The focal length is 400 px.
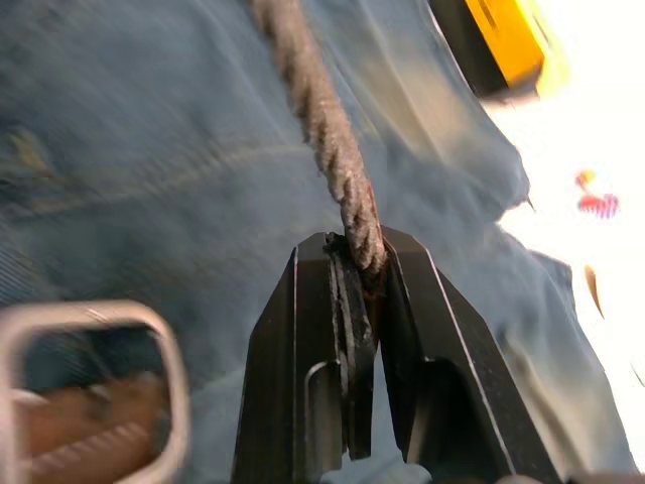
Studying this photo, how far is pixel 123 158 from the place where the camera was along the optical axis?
0.468ft

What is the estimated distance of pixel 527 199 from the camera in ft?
1.46

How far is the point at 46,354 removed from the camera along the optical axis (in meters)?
0.10

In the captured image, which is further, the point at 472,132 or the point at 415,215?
the point at 472,132

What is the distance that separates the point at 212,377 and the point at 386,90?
0.822 feet

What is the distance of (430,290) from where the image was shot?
0.225 ft

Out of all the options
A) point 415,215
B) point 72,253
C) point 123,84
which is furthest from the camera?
point 415,215

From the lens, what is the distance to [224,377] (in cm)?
13.5

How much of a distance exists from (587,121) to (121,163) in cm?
56.9

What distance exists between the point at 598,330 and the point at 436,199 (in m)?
0.32

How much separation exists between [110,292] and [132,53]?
0.10 m

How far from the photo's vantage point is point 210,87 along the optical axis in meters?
0.19

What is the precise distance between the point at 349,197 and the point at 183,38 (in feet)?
0.53

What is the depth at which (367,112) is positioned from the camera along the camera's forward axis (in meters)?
0.27

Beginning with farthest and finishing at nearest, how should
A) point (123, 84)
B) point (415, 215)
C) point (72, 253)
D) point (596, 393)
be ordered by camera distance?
1. point (596, 393)
2. point (415, 215)
3. point (123, 84)
4. point (72, 253)

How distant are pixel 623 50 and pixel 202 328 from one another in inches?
23.10

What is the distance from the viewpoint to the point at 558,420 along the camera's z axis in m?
0.28

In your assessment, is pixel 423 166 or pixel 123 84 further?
pixel 423 166

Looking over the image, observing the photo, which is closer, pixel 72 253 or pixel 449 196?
pixel 72 253

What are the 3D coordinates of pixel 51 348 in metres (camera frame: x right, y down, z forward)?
(-0.073, 0.030, 0.106)

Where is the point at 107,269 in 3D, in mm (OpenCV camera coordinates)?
(-68, 10, 125)

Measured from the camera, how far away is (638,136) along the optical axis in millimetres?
477

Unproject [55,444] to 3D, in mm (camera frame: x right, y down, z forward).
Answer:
(-63, 49, 92)
